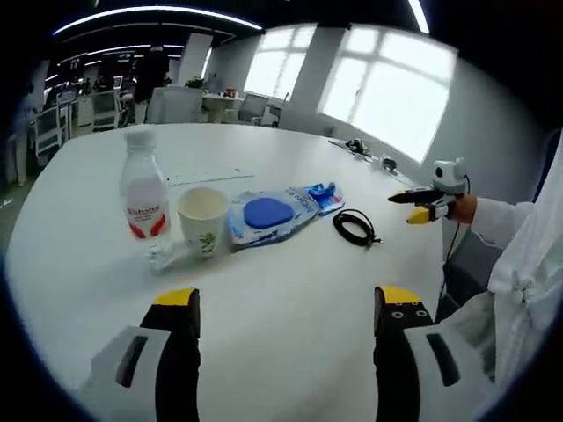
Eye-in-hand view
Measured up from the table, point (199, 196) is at 2.9 inches.
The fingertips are 4.4 inches off the table.
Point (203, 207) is 2.6 inches above the table.
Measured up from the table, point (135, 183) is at 5.1 inches.
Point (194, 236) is 1.9 inches above the table.
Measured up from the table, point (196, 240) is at 1.6 inches.
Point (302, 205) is 0.7 inches above the table.
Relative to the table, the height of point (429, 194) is 6.5 inches.
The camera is 8.6 inches above the table.
